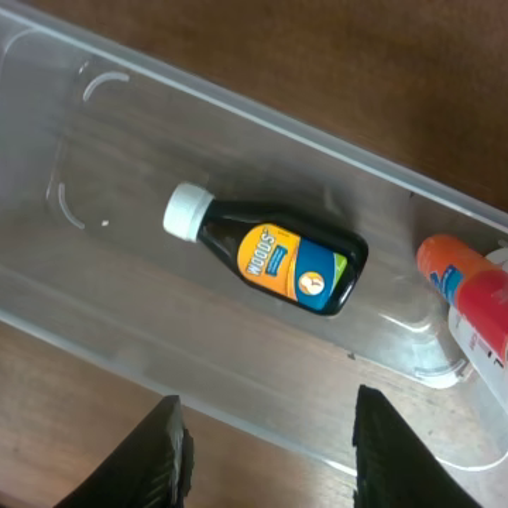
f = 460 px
Question: What does the white cap at [189, 202] measure across (centimetres)? Leave out the unit.
Answer: 2.0

Question: Give an estimate of the overall length of the white cap at [189, 202]. I need it in centimetres. Leave out the unit.
Answer: 3.0

Question: Tell me the distance between the white cap at [189, 202] and the container at [71, 127]. I need it in centimetres. Leave out the unit.
Answer: 9.9

Question: What's the depth of the white cap at [189, 202] in this frame (centimetres)? Leave out the unit.
Answer: 25.0

